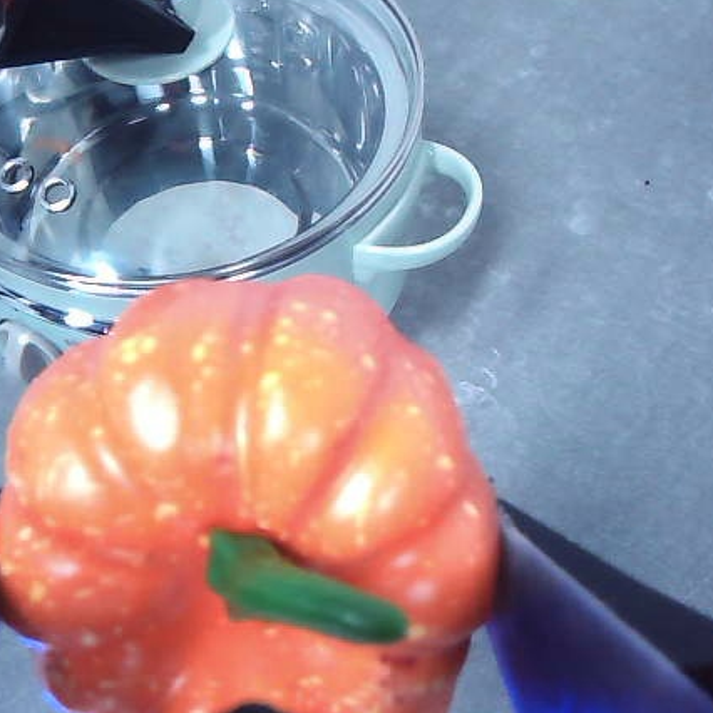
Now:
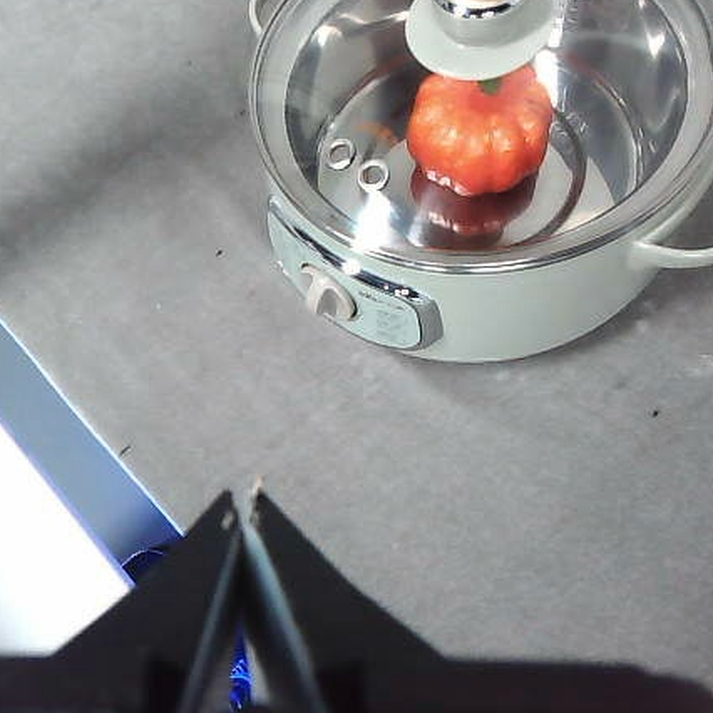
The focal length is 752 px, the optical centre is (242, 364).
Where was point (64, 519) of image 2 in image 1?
out of view
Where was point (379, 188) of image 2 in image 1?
[101, 251]
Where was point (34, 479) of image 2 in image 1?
out of view
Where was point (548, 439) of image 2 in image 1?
hidden
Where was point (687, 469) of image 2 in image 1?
hidden
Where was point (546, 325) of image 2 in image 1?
hidden
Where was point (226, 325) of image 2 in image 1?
out of view
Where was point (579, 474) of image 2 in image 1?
hidden
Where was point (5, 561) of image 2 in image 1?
out of view
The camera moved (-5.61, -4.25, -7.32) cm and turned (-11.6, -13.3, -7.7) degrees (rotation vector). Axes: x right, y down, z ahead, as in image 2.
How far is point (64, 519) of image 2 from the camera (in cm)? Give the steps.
Match in image 1: out of view, so can't triangulate
Depth ≈ 49.7 cm
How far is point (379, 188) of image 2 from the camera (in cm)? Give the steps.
Match in image 1: (101, 251)
Lens distortion: small
Corrected for the turn = (101, 251) rotated by (11.6, 13.3, 7.7) degrees = (302, 84)
Shift in y = 84 − 188 = -104 px
Pixels from centre = 84 − 364 = -280 px
Depth = (focal length × move down − pixels from centre × move ahead) / shift = (752 × (-4.25) − (-280) × (-7.32)) / (-104) = (-3196 − 2049.6) / (-104) = -5245.6 / (-104) = 50.4 cm
